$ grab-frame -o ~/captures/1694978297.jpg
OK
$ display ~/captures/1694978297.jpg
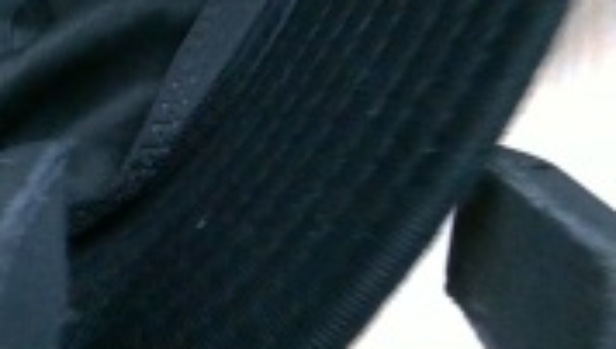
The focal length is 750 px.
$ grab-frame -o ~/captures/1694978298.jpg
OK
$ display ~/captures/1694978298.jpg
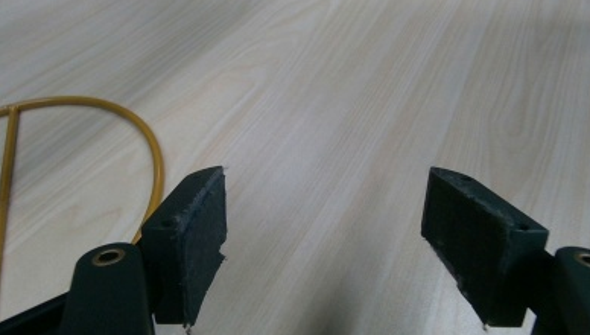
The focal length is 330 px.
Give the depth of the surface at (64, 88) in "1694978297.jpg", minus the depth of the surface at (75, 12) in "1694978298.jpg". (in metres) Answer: -0.058 m
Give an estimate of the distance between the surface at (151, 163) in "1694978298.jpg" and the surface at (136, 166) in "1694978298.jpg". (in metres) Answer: approximately 0.008 m
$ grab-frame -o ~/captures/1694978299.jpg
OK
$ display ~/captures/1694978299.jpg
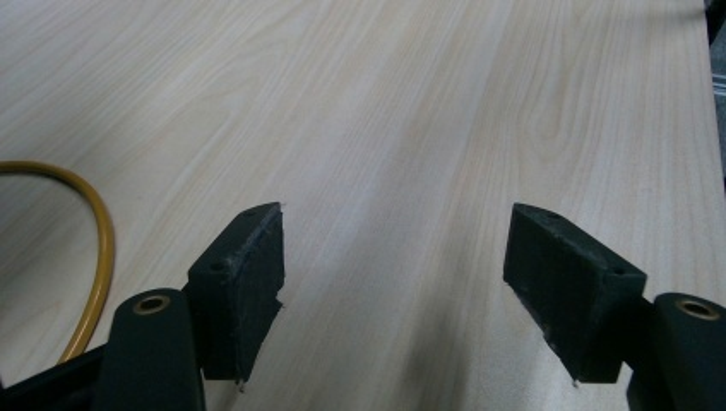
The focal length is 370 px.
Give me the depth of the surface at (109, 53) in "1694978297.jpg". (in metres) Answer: approximately 0.229 m
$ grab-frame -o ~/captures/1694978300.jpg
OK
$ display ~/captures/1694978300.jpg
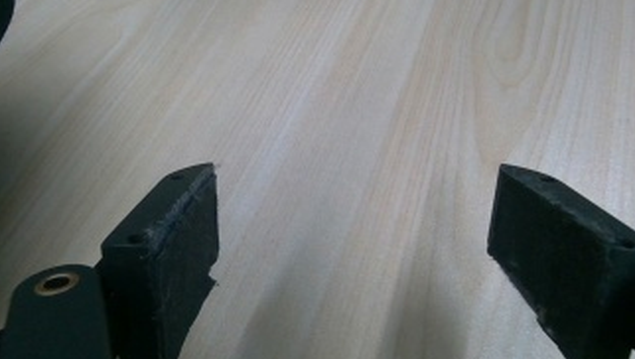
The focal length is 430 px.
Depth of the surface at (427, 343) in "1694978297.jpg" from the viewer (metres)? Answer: approximately 0.205 m
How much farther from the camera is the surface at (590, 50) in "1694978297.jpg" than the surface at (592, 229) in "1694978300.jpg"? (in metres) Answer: 0.189 m
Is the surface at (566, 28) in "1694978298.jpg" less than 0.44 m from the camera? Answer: yes
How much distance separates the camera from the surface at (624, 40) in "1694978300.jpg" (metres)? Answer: approximately 0.171 m
